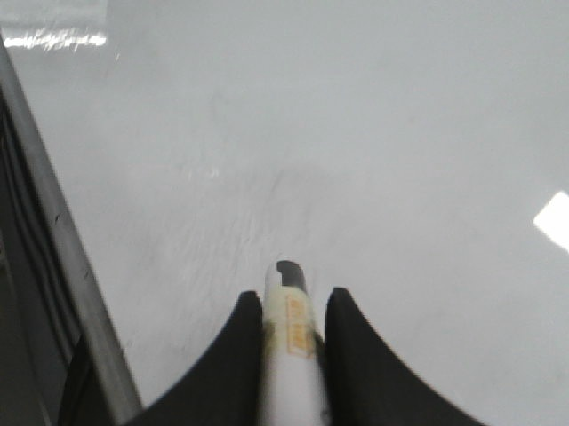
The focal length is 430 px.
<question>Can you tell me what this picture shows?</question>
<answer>A slim white object with a dark tip and a yellowish patch sits between two dark gripper fingers above a plain pale grey surface.</answer>
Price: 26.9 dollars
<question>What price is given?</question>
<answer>The price given is 26.9 dollars.</answer>
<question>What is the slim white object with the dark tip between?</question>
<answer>The two dark gripper fingers.</answer>
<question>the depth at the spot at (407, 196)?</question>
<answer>28.4 cm</answer>
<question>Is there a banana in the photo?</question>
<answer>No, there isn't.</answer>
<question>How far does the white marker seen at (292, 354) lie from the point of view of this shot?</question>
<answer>9.6 cm</answer>
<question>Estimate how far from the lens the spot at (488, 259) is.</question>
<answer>25.6 cm</answer>
